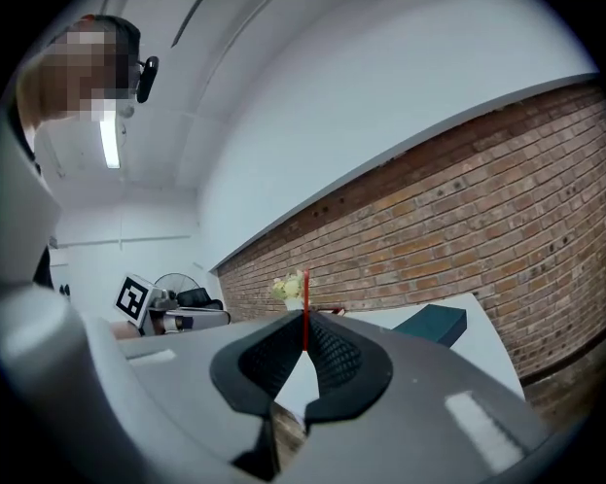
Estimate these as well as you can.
### depth of the teal box at <432, 325> relative to the spot at <203, 323>, how much more
(Unit: centimeters)
Approximately 11.0 cm

